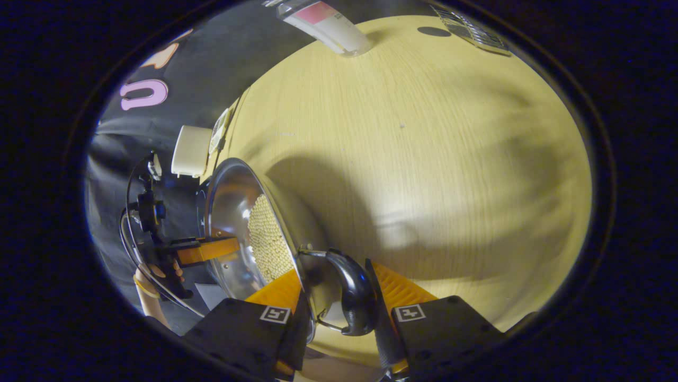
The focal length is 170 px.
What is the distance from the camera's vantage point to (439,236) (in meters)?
0.117

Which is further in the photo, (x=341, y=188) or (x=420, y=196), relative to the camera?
(x=341, y=188)

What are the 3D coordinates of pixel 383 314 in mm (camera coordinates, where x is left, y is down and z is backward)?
(-22, 68, -64)

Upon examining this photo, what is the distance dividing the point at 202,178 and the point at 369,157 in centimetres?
85.4

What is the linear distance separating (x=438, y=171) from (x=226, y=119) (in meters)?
0.628

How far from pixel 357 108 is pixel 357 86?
41 mm

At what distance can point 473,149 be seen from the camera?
0.334ft

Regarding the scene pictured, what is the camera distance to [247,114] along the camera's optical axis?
34.9 cm

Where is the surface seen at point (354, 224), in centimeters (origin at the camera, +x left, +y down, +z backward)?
(-1.5, 3.2, -16.3)

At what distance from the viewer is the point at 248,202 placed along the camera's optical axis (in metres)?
0.254

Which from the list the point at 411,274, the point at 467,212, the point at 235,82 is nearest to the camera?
the point at 467,212

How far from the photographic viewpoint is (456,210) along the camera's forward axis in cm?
11.0

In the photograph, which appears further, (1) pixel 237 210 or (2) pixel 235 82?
(2) pixel 235 82

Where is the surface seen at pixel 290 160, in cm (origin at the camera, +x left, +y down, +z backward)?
(6.8, -5.5, -22.4)

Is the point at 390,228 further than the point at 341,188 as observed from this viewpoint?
No

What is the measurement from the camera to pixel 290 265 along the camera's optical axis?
0.678 ft

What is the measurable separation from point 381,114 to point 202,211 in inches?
21.45

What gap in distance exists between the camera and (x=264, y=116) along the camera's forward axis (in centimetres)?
28.8

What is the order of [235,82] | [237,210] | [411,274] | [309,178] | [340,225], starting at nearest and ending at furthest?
[411,274]
[340,225]
[309,178]
[237,210]
[235,82]

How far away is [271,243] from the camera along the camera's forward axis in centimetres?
23.0

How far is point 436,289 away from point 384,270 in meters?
0.058

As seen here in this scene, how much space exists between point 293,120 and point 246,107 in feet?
0.925

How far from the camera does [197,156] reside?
542mm
